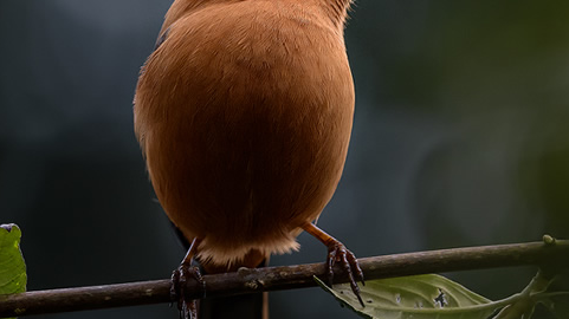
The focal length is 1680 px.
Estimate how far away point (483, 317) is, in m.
0.442
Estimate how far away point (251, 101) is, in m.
0.615
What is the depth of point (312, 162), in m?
0.623
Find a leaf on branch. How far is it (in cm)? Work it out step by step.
Pixel: (418, 306)
Endpoints: (318, 281), (503, 306)
Apparent size = sqrt((503 - 318)**2 + (306 - 281)**2) = 187 px
Physical size ~ 5.0 cm
Distance = focal length * physical size / apparent size = 1680 * 5.0 / 187 = 44.9 cm
